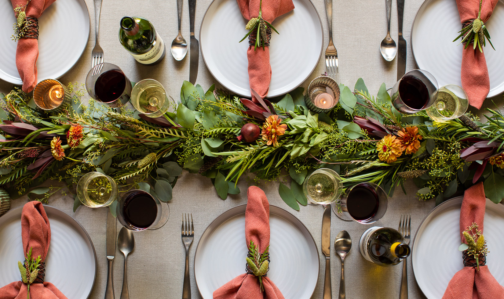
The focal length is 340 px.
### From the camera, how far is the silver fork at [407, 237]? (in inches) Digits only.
28.5

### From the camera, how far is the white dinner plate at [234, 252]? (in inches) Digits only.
28.5

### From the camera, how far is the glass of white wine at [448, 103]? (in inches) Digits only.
27.1

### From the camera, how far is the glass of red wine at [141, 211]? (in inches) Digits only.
26.4

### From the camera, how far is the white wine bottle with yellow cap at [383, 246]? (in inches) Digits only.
26.3

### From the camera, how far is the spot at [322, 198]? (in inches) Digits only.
26.2

